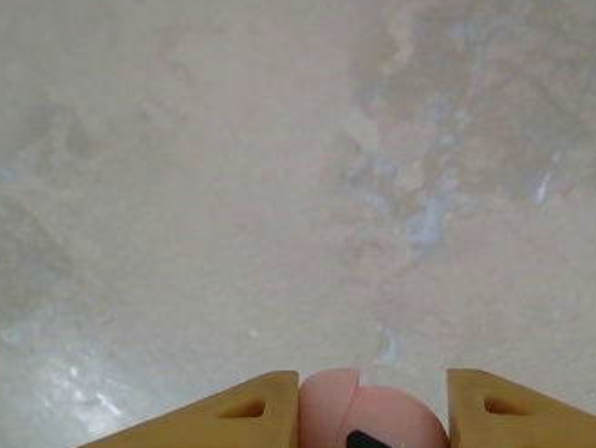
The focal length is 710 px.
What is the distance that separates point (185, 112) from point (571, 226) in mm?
150

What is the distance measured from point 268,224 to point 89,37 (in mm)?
108

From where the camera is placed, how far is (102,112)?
0.29 meters

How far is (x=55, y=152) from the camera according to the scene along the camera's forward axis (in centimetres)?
29.1

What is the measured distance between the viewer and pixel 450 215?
25.1 cm

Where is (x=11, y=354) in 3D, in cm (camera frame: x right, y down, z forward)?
(-10.9, 4.9, 29.0)

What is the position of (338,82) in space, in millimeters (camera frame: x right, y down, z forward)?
(15, -53, 263)

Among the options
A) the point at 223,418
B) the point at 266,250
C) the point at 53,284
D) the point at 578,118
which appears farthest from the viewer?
the point at 53,284

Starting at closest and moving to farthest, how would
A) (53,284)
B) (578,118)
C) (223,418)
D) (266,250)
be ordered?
(223,418) < (578,118) < (266,250) < (53,284)

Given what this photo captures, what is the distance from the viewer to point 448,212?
251 millimetres

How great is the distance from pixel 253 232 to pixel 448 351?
0.08 meters

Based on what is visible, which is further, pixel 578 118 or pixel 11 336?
pixel 11 336

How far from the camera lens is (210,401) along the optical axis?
0.09 m

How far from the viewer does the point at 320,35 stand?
0.873 feet

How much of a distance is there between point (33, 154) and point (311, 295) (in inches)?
4.97

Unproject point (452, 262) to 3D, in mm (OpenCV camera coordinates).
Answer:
(55, 14, 250)

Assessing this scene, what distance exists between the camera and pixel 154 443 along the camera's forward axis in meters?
0.08

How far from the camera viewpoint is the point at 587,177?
0.784 feet

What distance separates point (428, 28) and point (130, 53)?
0.12 m

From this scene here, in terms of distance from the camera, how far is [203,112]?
276 millimetres

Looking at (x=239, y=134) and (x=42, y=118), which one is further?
(x=42, y=118)

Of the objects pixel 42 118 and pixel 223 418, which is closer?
pixel 223 418

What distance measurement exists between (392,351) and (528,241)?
6.1 centimetres
